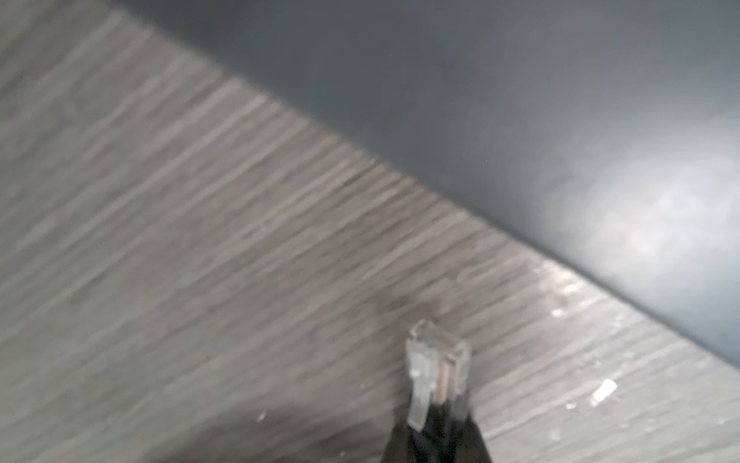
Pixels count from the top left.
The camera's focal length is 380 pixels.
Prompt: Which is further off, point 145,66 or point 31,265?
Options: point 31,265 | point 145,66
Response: point 31,265

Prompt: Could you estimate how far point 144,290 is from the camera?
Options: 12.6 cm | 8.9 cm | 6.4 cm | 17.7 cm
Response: 8.9 cm

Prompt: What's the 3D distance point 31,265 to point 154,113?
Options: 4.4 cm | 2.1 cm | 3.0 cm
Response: 4.4 cm

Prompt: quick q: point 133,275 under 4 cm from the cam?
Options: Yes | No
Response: No

